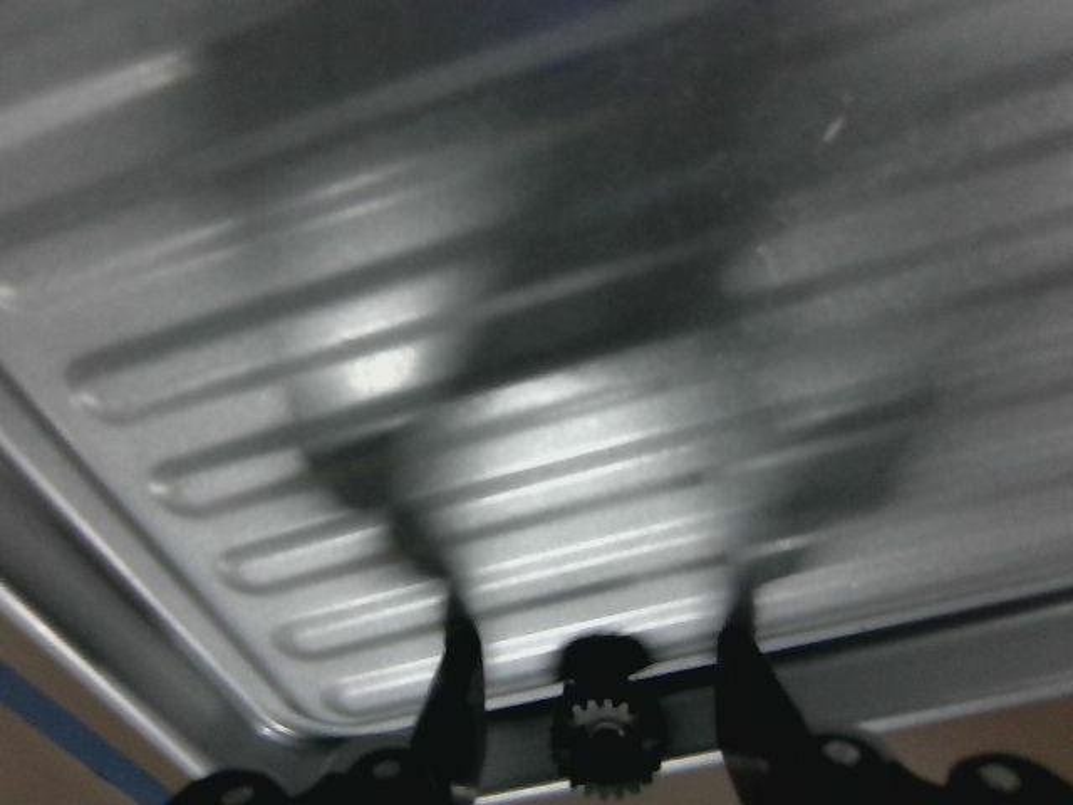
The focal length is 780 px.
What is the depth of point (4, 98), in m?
0.087
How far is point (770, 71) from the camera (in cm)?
8.9
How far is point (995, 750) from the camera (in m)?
0.181
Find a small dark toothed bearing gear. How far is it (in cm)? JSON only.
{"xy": [609, 738], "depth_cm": 14.2}
